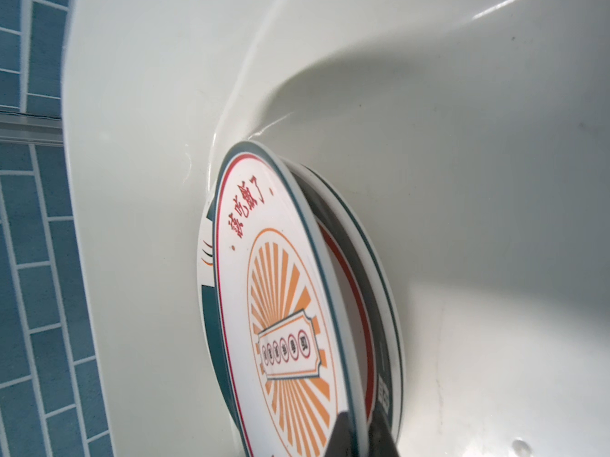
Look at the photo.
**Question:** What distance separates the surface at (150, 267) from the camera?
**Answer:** It's 230 millimetres away.

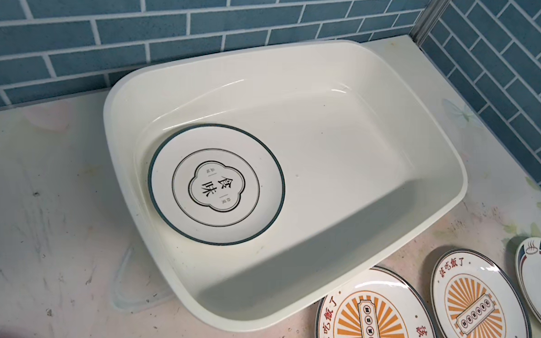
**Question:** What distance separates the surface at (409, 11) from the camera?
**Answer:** It's 774 millimetres away.

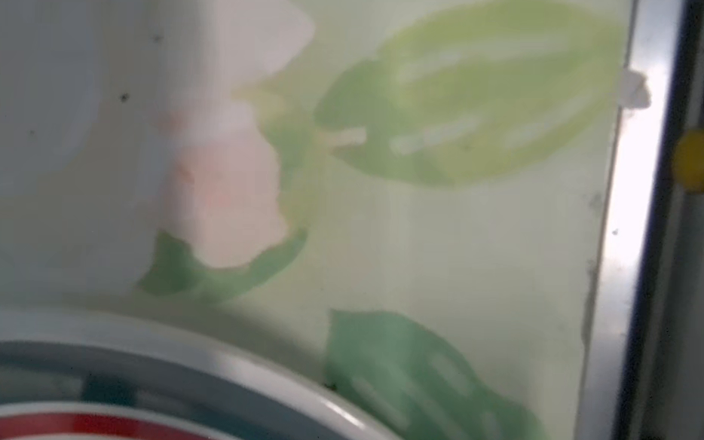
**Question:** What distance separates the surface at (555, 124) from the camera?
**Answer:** It's 91 millimetres away.

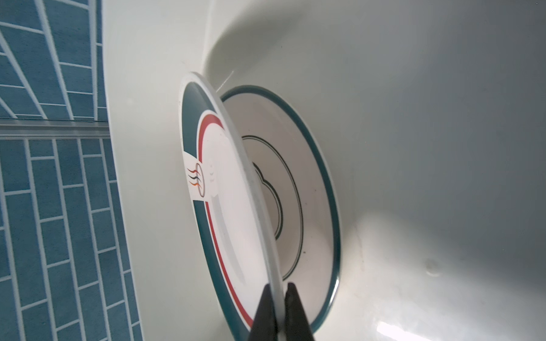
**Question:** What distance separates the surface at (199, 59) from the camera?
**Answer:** It's 163 millimetres away.

